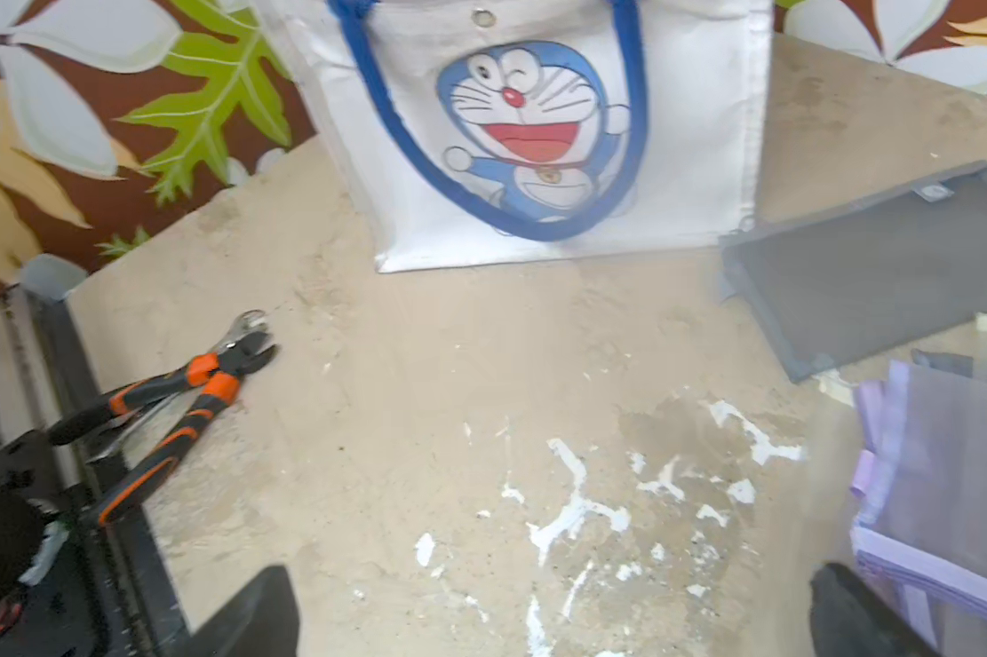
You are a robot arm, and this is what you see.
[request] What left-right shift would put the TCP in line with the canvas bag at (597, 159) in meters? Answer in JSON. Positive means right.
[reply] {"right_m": 0.030}
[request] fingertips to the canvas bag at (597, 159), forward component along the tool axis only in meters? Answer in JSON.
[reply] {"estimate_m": 0.348}
